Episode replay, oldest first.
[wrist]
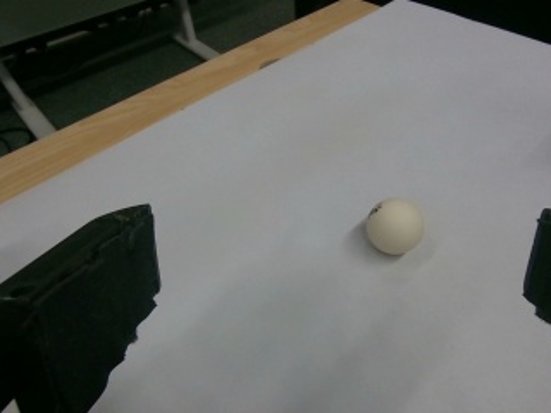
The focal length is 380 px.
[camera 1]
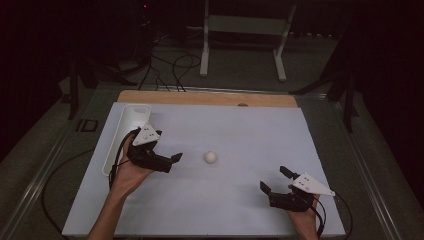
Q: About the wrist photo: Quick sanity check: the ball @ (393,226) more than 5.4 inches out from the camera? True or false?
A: True
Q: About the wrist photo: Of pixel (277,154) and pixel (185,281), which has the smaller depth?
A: pixel (185,281)
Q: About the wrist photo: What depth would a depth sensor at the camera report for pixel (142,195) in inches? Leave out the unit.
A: 12.8
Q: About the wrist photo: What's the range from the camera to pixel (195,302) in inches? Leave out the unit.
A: 10.1
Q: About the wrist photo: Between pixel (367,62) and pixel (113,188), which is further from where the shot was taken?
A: pixel (367,62)
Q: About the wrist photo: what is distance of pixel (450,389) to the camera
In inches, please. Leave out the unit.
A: 8.1
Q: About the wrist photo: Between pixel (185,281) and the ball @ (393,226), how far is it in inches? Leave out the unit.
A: 5.8
